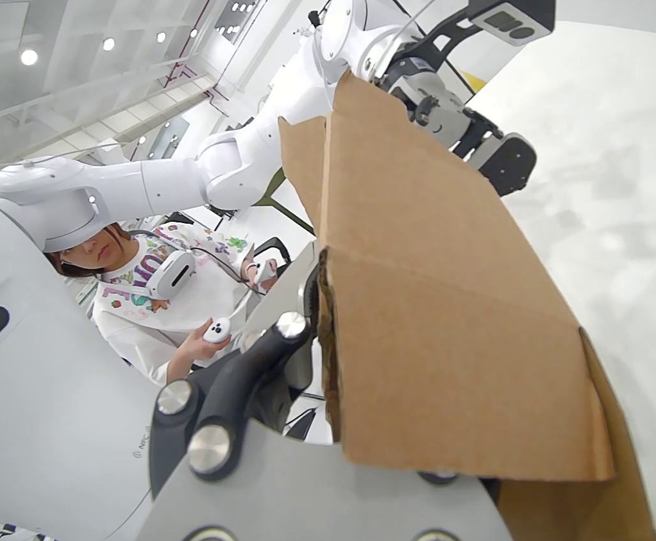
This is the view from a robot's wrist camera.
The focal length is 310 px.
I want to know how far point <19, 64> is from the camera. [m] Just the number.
3.52
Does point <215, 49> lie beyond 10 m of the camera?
nope
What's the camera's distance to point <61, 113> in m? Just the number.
4.36
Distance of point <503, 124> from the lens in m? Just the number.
0.41
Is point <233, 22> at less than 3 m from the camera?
nope
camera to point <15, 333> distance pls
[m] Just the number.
0.31
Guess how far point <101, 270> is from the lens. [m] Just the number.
0.82
